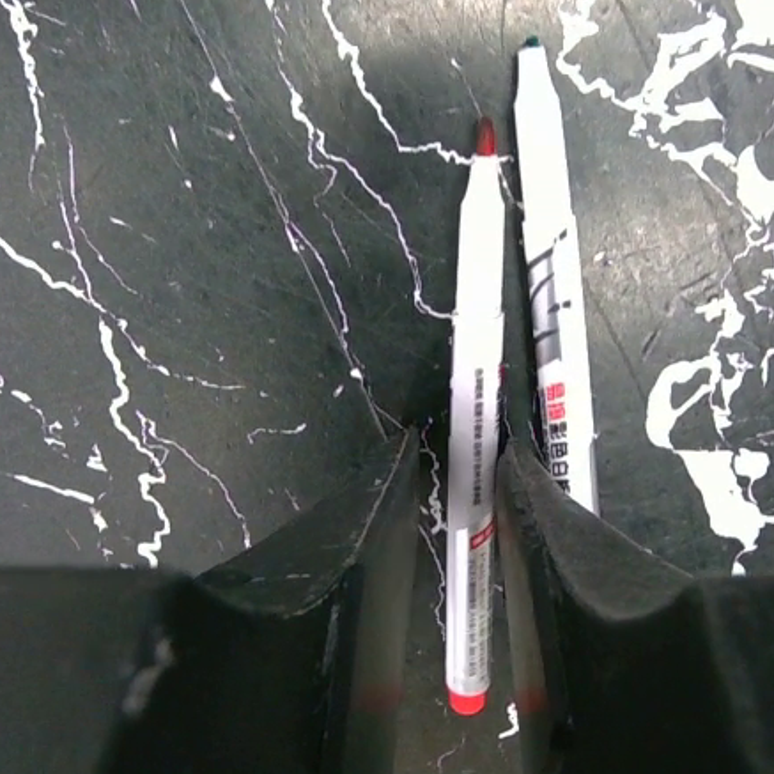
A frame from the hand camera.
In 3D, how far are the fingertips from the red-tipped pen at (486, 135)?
Around 65 mm to the red-tipped pen at (486, 135).
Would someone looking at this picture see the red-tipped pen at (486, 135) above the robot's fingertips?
Yes.
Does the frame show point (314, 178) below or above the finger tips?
In the frame, point (314, 178) is above the finger tips.
